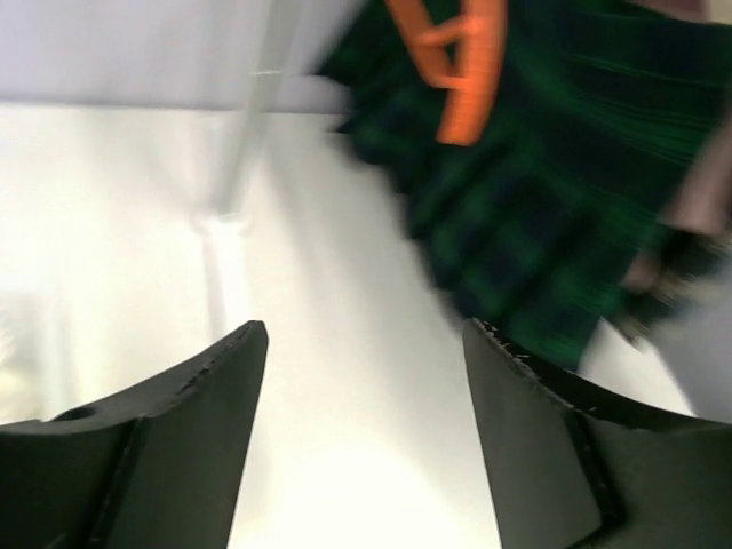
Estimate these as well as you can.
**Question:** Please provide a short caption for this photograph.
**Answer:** A blurred view past two dark gripper fingers shows a bright white surface and dark green plaid fabric.

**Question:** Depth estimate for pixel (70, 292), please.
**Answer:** 48.5 centimeters

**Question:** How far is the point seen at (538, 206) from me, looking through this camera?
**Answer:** 46.6 centimeters

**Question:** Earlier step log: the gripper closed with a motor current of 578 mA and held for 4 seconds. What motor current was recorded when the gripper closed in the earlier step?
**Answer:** 578 mA

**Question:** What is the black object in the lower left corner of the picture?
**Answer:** A gripper finger

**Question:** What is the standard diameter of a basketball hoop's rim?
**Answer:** The standard inner diameter of a basketball rim is 18 inches, or approximately 46 centimetres.

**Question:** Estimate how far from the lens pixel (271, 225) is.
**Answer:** 61.7 centimeters

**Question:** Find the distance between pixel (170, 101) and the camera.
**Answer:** 67.5 centimeters

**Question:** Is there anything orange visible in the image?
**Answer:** Yes, there is.

